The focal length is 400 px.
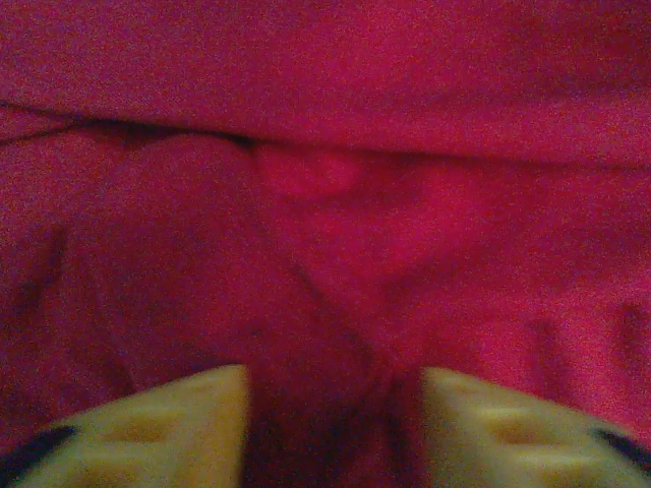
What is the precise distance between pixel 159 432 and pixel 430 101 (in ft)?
0.309

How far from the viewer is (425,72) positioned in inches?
3.93

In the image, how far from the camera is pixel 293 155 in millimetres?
104

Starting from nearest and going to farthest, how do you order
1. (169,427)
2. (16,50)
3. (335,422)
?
1. (169,427)
2. (335,422)
3. (16,50)

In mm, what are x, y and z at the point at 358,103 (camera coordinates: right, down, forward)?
(8, -36, 100)

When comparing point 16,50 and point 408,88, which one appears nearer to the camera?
point 408,88

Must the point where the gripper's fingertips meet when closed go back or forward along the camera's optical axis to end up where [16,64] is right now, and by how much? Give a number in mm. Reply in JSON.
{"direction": "forward", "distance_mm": 27}

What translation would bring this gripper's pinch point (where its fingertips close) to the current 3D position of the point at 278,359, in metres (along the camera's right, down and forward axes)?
(-0.012, -0.007, 0.000)

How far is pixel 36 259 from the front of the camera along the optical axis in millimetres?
119

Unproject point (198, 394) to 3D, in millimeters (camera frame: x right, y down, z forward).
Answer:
(-24, 29, 76)

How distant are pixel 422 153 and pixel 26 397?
5.61 inches

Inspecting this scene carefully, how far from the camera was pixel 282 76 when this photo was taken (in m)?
0.103

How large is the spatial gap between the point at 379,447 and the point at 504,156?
76 mm

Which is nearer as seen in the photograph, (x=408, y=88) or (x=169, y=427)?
(x=169, y=427)

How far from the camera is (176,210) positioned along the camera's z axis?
3.95 inches

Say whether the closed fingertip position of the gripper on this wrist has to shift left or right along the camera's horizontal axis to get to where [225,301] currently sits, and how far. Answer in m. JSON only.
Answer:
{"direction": "left", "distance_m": 0.026}

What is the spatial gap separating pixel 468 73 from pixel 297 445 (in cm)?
9.9

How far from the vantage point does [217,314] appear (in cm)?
9.6

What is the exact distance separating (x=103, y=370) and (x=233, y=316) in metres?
0.047

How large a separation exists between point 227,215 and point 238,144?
0.020 m

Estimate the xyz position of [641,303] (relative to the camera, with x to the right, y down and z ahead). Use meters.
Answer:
(0.073, 0.014, 0.091)

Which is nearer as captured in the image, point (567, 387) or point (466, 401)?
point (466, 401)

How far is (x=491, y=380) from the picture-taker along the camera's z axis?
9.4cm

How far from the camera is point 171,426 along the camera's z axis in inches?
2.65

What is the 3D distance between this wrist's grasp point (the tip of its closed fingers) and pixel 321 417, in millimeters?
7

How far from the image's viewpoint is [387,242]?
0.317 feet

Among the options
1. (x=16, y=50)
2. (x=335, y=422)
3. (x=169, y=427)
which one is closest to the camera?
(x=169, y=427)
